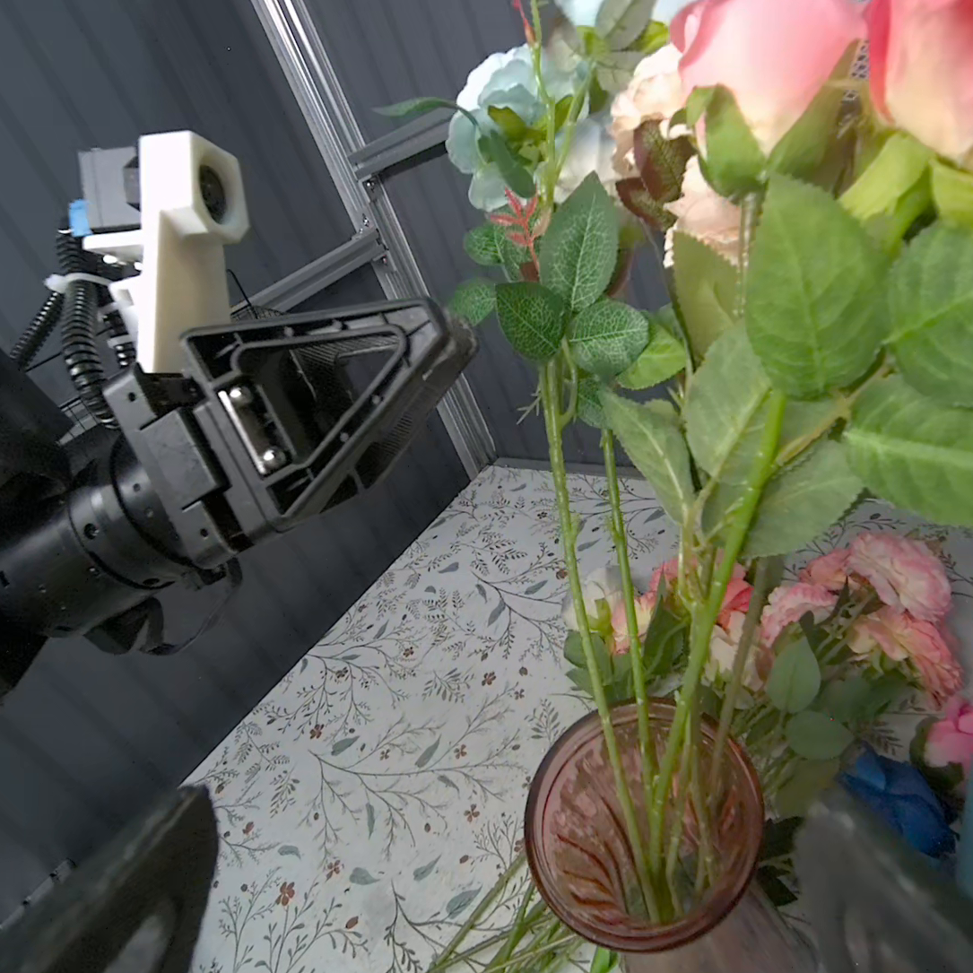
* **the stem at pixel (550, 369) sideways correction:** 0.5 in to the right
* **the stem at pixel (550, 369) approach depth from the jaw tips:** 7.1 in
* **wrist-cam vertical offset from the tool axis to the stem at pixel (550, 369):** 0.6 in up
